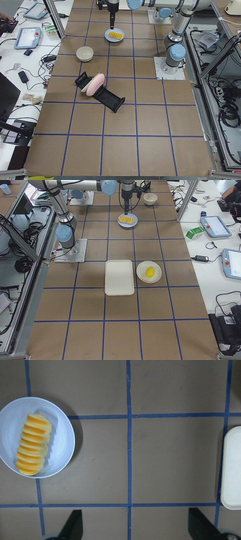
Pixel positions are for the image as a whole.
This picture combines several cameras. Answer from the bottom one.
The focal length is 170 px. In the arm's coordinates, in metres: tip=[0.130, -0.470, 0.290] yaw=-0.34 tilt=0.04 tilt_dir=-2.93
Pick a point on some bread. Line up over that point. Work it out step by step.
Bread: pixel (33, 444)
Where the gripper would land: (130, 459)
Offset right in the picture ≈ -0.224 m
Offset up in the picture ≈ 0.047 m
Picture right, in the arm's axes = (cos(yaw), sin(yaw)) = (cos(-0.34), sin(-0.34)) = (0.943, -0.333)
Picture up, in the arm's axes = (-sin(yaw), cos(yaw)) = (0.333, 0.943)
Move = offset right × picture right + offset up × picture up = -0.224 × (0.943, -0.333) + 0.047 × (0.333, 0.943) = (-0.196, 0.119) m
New position = tip + move = (0.130, -0.470) + (-0.196, 0.119) = (-0.066, -0.351) m
Length of the move = √((-0.196)² + 0.119²) = 0.229 m
Already lined up (within 0.02 m)? 0.229 ≥ 0.02, so no
